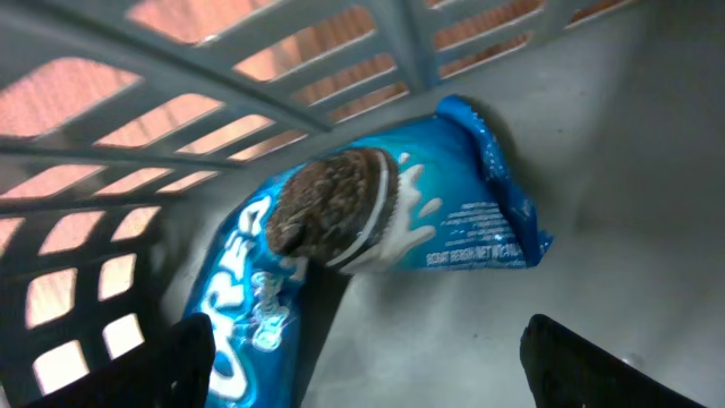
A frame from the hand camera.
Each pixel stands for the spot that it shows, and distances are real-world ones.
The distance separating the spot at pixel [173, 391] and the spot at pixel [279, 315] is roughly 1.6in.
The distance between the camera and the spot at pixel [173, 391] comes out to 3.2in.
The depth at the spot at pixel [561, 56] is 4.8in.
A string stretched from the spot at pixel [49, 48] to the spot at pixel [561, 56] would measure 5.3in.
